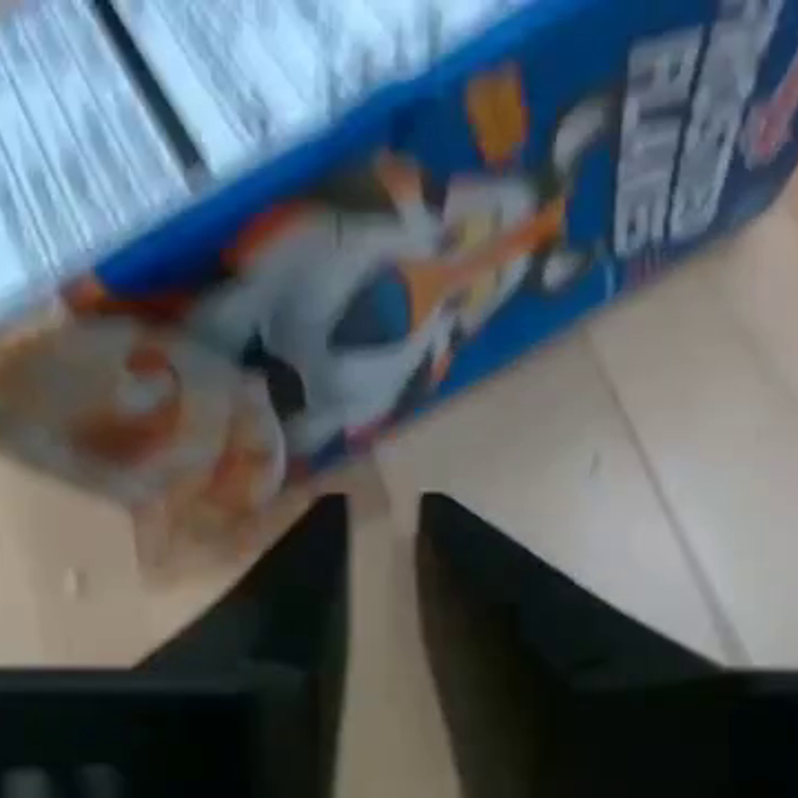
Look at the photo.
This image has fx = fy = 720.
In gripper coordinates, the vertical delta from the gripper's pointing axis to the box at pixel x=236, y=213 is 4.9 centimeters up.
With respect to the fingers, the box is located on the left.
